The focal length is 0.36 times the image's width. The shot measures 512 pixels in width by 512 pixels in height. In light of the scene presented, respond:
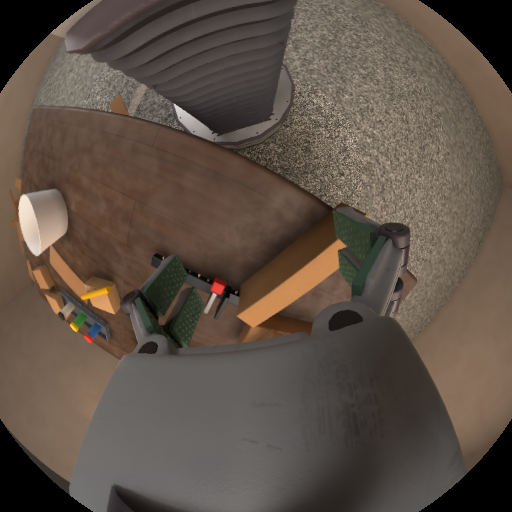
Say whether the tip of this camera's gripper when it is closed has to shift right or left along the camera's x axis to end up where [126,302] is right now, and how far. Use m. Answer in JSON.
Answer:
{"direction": "left", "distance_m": 0.072}

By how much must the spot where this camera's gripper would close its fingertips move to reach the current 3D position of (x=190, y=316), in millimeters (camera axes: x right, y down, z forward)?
(-51, 38, -7)

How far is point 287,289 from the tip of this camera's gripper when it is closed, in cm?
17.5

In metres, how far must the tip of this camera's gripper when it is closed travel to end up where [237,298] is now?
0.28

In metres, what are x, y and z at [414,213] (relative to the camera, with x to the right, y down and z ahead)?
(1.268, -0.340, 1.048)

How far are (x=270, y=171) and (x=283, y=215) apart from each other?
0.09 metres

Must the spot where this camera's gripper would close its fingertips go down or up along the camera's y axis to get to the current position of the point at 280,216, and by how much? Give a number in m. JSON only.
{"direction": "up", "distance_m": 0.080}

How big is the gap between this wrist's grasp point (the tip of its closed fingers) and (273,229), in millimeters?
230

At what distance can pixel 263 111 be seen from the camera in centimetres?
52.9

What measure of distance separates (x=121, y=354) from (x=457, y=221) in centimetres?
287.7

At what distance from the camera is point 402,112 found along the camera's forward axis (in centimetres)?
71.0

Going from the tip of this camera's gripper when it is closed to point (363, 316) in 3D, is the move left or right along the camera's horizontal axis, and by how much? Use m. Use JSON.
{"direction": "right", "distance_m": 0.021}

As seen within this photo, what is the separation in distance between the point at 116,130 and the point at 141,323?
0.44 metres

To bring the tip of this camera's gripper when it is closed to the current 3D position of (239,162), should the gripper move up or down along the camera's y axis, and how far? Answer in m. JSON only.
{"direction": "up", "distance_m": 0.171}

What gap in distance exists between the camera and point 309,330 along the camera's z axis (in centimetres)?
42.8

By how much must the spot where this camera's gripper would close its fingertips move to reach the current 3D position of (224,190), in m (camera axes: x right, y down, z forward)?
(-0.061, -0.126, 0.189)

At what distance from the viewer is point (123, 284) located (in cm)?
42.6

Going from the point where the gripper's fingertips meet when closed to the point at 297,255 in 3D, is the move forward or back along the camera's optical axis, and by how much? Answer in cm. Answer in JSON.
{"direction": "forward", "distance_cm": 18.1}

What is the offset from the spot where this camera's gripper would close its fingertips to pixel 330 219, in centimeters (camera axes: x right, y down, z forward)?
(13.1, -7.1, 17.6)

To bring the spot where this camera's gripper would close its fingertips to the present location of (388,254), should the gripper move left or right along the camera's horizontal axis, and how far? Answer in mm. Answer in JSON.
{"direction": "right", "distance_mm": 46}
